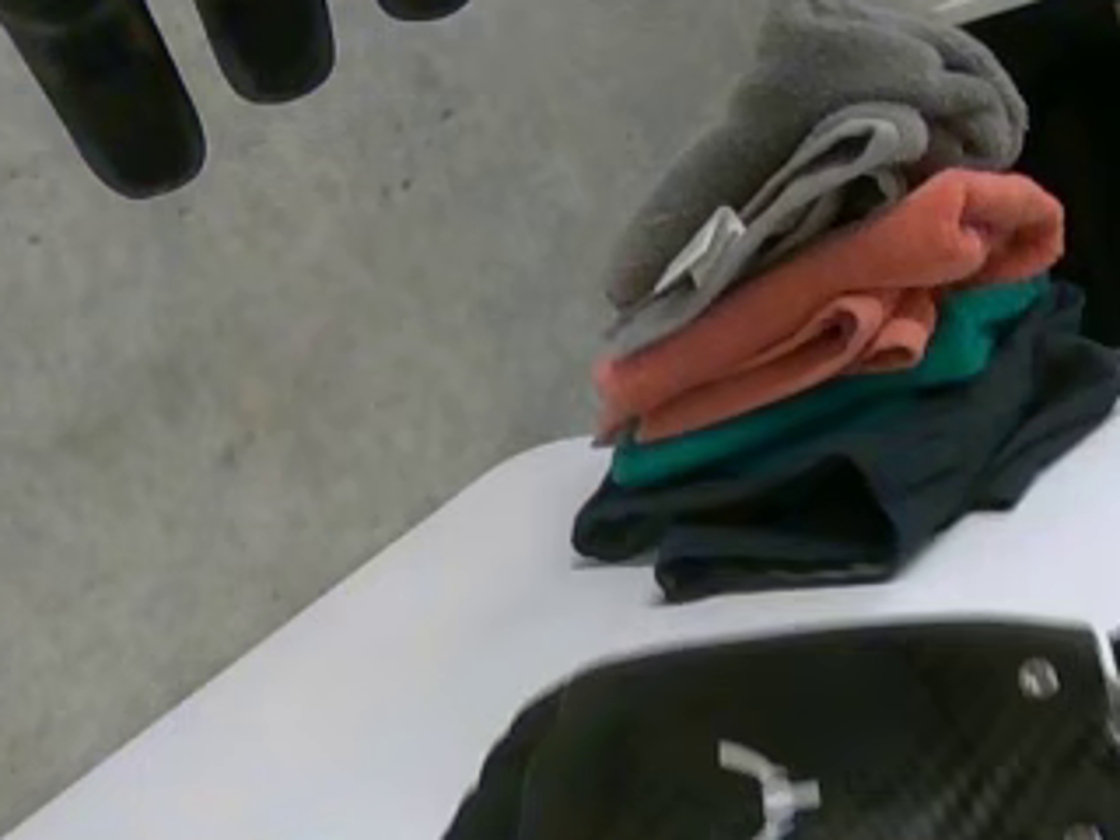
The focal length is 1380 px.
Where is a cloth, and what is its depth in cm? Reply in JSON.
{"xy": [841, 309], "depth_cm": 61.1}
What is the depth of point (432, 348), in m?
0.97
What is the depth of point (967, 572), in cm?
58.4
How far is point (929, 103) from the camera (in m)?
0.62
